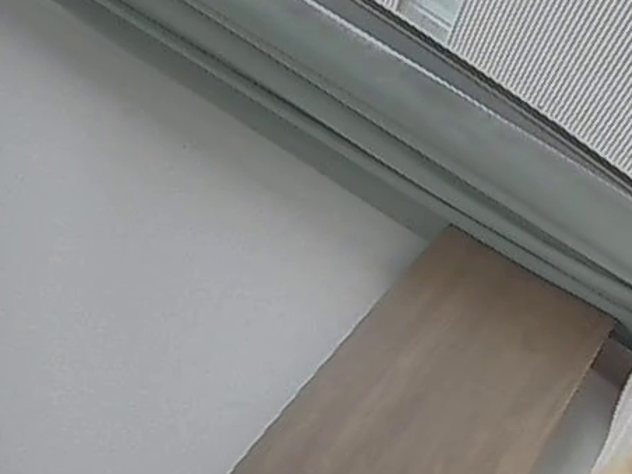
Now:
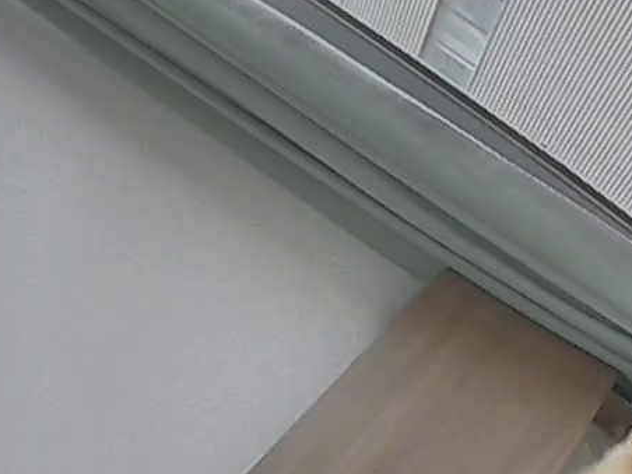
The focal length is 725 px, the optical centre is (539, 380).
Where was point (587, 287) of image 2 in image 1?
[585, 237]
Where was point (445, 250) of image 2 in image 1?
[448, 208]
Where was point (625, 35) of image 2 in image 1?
[616, 0]
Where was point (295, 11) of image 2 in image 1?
out of view
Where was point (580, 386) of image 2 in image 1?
[581, 332]
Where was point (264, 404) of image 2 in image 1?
[284, 357]
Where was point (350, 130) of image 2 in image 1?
[355, 95]
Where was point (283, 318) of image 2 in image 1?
[296, 275]
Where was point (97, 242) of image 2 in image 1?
[113, 210]
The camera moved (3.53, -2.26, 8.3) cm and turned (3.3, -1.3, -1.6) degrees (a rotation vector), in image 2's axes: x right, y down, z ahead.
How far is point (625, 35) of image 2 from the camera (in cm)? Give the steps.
In image 1: (616, 0)
Lens distortion: too large to triangulate
Estimated depth ~ 105.2 cm
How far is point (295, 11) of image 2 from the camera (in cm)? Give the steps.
In image 1: out of view, so can't triangulate
Estimated depth ~ 122.8 cm
